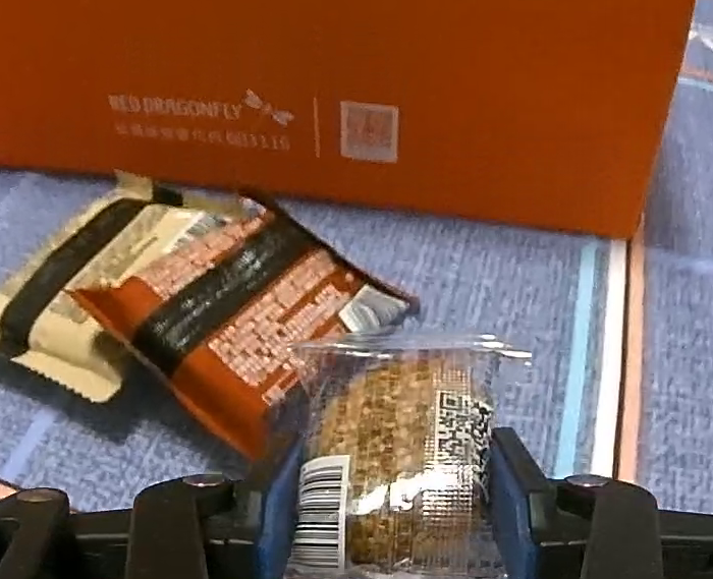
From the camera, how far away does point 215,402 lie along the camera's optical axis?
0.191 m

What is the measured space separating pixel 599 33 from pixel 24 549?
0.208m

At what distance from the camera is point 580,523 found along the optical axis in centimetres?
9.5

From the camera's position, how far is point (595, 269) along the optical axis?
26.0 centimetres

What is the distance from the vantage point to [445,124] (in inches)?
9.82

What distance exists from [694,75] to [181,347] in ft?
1.040

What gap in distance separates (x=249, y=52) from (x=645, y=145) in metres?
0.137

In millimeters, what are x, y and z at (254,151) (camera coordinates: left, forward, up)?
(37, 272, 50)

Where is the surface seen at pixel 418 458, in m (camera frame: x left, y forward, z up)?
(-0.010, 0.127, -0.029)

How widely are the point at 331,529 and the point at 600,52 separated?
170 millimetres

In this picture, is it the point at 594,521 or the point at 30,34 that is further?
the point at 30,34

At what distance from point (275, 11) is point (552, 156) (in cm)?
10.5

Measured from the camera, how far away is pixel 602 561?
76 millimetres

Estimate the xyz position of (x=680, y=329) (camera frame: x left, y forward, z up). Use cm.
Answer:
(-10.8, 23.8, -1.4)

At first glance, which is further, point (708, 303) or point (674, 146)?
point (674, 146)

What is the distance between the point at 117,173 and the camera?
11.28 inches

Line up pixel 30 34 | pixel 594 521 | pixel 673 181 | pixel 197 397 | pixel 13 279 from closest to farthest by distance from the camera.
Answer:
pixel 594 521
pixel 197 397
pixel 13 279
pixel 30 34
pixel 673 181

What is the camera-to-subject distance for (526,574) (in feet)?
0.310

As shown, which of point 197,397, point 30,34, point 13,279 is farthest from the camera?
point 30,34

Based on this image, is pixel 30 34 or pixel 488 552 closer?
pixel 488 552

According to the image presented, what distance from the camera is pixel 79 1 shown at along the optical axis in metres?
0.242

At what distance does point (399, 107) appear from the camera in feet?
0.816

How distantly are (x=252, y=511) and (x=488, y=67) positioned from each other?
0.174 m
